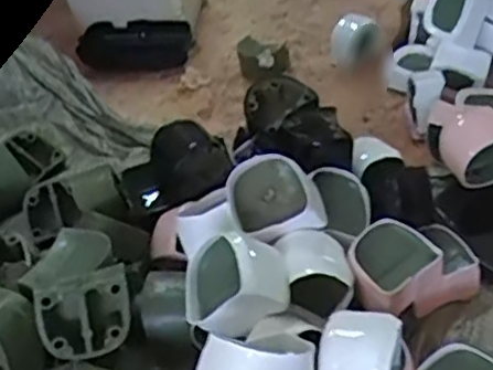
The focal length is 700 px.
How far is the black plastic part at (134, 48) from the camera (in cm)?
69.8
